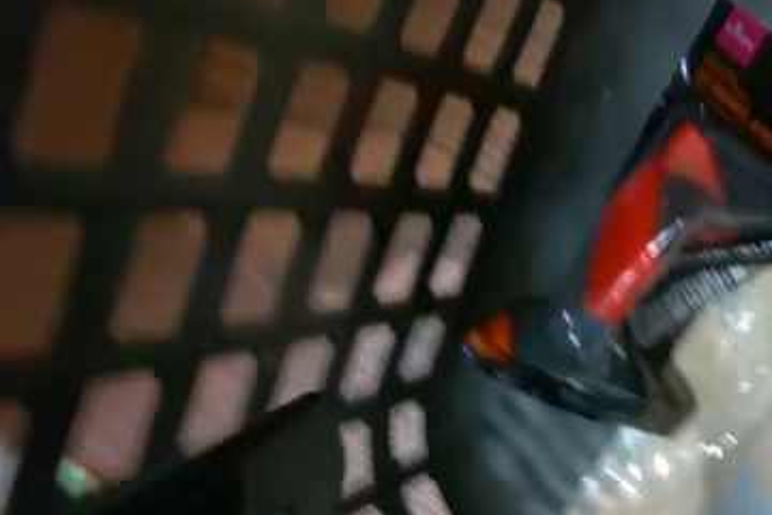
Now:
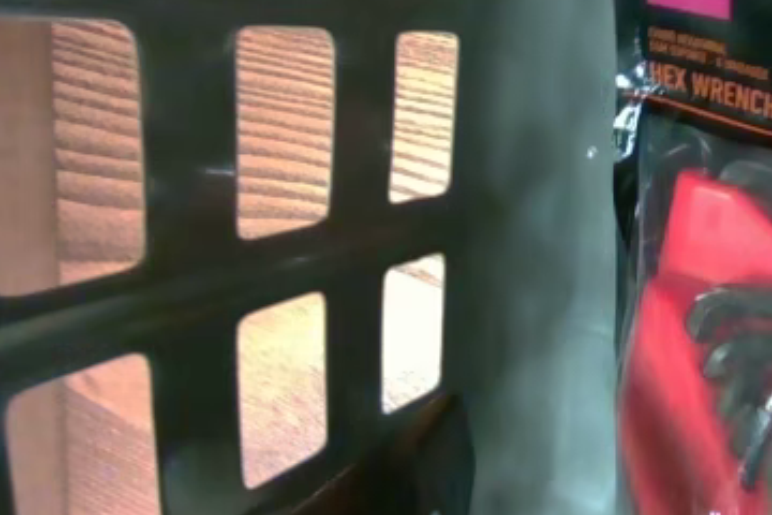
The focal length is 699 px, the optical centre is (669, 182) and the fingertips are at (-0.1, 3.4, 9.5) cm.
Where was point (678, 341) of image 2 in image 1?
[652, 191]
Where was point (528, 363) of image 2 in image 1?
[537, 204]
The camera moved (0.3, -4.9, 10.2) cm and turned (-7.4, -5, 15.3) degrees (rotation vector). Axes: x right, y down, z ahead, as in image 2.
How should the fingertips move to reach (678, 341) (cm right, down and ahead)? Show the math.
Match in image 1: (652, 191)
Lens distortion: small
Without the rotation = (652, 191) rotated by (7.4, 5, -15.3) degrees = (703, 97)
Shift in y = 97 - 341 = -244 px
Pixels from centre = 97 - 182 = -85 px
Depth = (focal length * move down - pixels from centre * move ahead) / shift = (699 * (-4.9) - (-85) * 10.2) / (-244) = (-3425.1 - (-867)) / (-244) = -2558.1 / (-244) = 10.5 cm
Right of the camera = (x - centre x) * depth / focal length = (678 - 669) * 10.5 / 699 = 0.1 cm
Down from the camera = (y - centre y) * depth / focal length = (341 - 182) * 10.5 / 699 = 2.4 cm
From the fingertips = (right, down, depth) - fingertips = (0.1, 2.4, 10.5) - (-0.1, 3.4, 9.5) = (0.2, -1.0, 1.0) cm
Between the fingers? maybe
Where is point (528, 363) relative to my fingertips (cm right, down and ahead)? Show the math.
Match in image 1: (537, 204)
Lens distortion: small
Without the rotation = (537, 204) rotated by (7.4, 5, -15.3) degrees = (597, 141)
Shift in y = 141 - 363 = -222 px
Pixels from centre = 141 - 182 = -41 px
Depth = (focal length * move down - pixels from centre * move ahead) / shift = (699 * (-4.9) - (-41) * 10.2) / (-222) = (-3425.1 - (-418.2)) / (-222) = -3006.9 / (-222) = 13.5 cm
Right of the camera = (x - centre x) * depth / focal length = (528 - 669) * 13.5 / 699 = -2.7 cm
Down from the camera = (y - centre y) * depth / focal length = (363 - 182) * 13.5 / 699 = 3.5 cm
From the fingertips = (right, down, depth) - fingertips = (-2.7, 3.5, 13.5) - (-0.1, 3.4, 9.5) = (-2.6, 0.1, 4.0) cm
Between the fingers? no
